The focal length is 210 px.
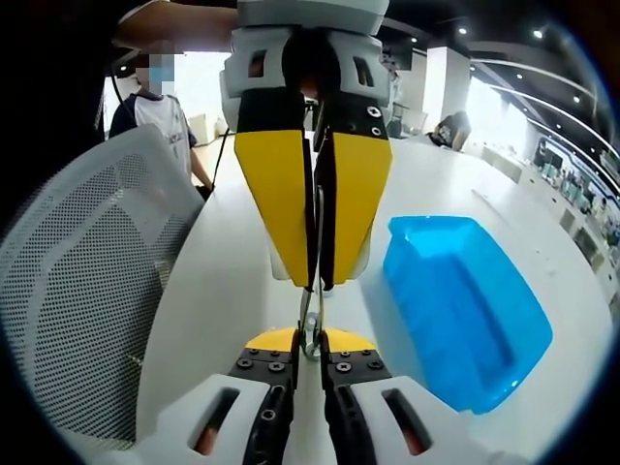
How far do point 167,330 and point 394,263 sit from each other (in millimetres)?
203

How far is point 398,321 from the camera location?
147 millimetres

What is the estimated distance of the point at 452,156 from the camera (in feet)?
2.138

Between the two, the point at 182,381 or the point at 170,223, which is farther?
the point at 170,223

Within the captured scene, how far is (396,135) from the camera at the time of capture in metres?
2.111

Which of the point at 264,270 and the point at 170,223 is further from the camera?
the point at 170,223

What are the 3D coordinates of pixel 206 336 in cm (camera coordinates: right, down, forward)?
(-8.2, 7.7, 12.8)

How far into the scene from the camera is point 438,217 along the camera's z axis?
6.80 inches

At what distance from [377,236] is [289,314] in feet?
0.448

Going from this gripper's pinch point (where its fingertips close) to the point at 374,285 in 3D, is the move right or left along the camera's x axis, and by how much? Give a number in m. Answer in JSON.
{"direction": "right", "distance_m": 0.052}

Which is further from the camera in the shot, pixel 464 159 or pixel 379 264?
pixel 464 159

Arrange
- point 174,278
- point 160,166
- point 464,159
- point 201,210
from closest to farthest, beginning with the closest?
1. point 174,278
2. point 160,166
3. point 201,210
4. point 464,159

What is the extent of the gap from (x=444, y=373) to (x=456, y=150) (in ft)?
7.240

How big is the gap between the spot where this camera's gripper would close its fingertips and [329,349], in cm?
4.5

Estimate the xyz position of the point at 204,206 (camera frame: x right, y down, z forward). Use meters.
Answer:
(-0.160, -0.044, 0.271)

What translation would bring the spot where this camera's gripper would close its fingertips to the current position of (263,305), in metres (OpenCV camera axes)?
(-0.045, -0.006, 0.031)

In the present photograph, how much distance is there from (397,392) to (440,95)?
415.2cm

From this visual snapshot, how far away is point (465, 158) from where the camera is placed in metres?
0.692

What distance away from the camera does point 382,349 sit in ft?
0.423

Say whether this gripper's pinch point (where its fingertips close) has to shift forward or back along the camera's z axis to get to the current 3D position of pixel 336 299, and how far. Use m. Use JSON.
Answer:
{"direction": "forward", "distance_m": 0.039}

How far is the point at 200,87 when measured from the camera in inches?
105.39

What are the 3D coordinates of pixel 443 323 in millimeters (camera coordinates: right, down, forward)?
(80, 53, 99)

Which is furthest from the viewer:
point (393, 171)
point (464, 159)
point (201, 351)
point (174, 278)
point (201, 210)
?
point (464, 159)

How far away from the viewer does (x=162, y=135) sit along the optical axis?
206 mm

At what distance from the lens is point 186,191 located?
25.2cm

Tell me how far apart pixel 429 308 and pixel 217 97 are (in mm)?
4321

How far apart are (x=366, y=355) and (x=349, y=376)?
0.017 metres
